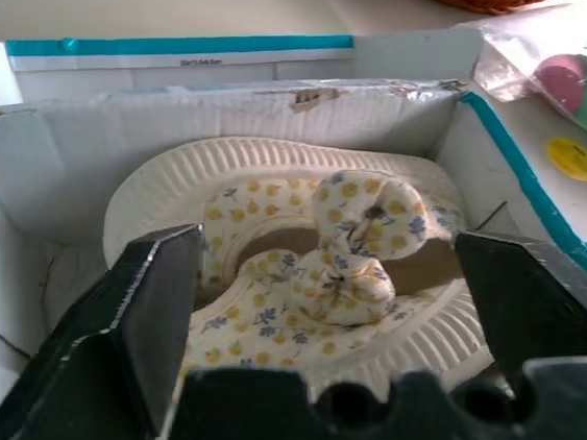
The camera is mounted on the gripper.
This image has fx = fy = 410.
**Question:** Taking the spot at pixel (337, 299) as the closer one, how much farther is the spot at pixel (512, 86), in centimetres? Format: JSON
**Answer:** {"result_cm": 17.6}

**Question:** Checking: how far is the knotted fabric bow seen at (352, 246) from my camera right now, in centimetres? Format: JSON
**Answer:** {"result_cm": 13.6}

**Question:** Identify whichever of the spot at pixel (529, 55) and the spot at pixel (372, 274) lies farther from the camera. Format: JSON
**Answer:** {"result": "spot at pixel (529, 55)"}

